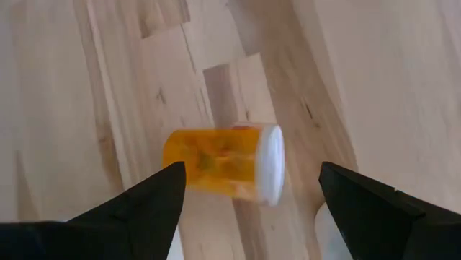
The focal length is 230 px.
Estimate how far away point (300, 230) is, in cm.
16.1
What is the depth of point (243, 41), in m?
0.172
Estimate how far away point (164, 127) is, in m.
0.185
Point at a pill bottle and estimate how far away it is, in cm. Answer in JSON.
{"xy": [224, 162], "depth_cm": 13.4}
